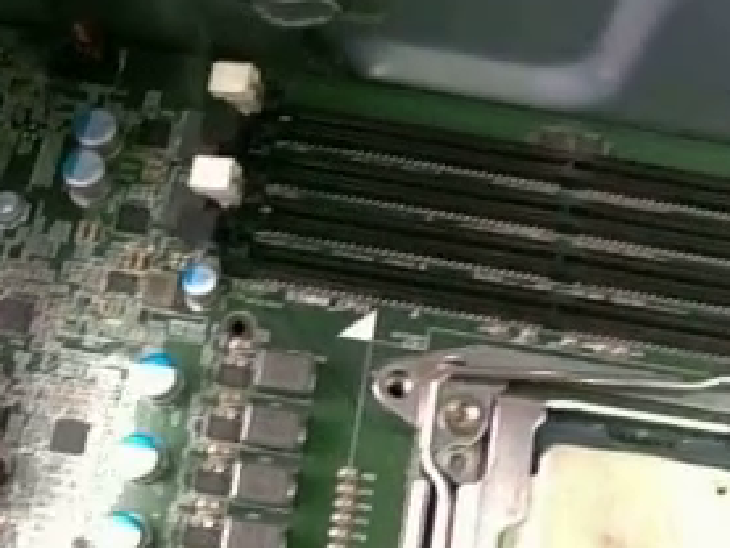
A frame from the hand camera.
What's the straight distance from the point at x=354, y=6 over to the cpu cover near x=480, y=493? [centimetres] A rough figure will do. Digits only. 10
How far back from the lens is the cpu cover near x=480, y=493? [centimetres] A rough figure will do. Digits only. 19
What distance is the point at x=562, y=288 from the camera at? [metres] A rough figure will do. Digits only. 0.21
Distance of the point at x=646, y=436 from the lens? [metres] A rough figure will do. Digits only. 0.20
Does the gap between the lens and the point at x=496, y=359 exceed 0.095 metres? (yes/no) Yes.
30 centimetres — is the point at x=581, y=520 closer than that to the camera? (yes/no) Yes.
